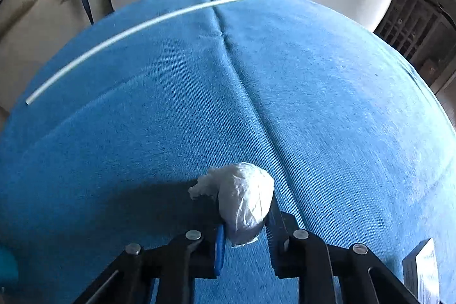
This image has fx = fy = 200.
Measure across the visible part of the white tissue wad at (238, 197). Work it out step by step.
Real size ≈ 3.3 cm
Edge pixels: (220, 214), (267, 172)
Size in pixels = √((267 − 220)² + (214 − 172)²) = 63 px
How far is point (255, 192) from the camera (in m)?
0.092
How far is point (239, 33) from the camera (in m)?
0.245
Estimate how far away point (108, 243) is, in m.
0.110
